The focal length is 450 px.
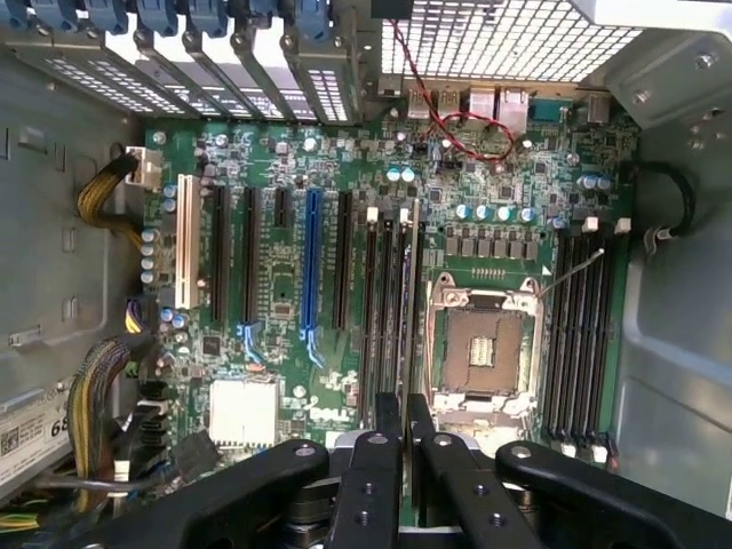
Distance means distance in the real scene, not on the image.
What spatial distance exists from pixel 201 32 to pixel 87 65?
0.065 meters

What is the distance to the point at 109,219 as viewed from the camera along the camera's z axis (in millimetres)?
261

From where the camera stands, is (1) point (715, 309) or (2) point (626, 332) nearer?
(1) point (715, 309)

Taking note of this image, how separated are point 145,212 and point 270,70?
5.85 inches

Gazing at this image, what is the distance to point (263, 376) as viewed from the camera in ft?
1.007

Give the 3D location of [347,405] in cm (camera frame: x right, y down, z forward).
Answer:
(-1.2, 8.6, 30.8)

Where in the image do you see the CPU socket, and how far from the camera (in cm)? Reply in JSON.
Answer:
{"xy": [479, 350], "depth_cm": 30.0}

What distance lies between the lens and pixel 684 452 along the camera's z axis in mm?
233

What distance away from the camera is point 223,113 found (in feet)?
0.937

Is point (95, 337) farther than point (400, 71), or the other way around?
point (95, 337)

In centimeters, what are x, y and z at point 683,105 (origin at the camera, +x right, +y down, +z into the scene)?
(14.5, -7.9, 20.3)

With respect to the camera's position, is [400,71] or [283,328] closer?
[400,71]

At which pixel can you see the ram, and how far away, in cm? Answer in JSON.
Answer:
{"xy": [410, 299], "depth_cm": 29.6}

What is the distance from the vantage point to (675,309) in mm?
250

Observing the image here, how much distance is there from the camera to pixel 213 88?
0.771 ft

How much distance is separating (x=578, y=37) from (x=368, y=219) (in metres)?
0.142

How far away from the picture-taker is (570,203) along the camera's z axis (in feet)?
0.954

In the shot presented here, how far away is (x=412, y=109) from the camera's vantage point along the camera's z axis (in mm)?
274

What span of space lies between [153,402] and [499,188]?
0.897 ft
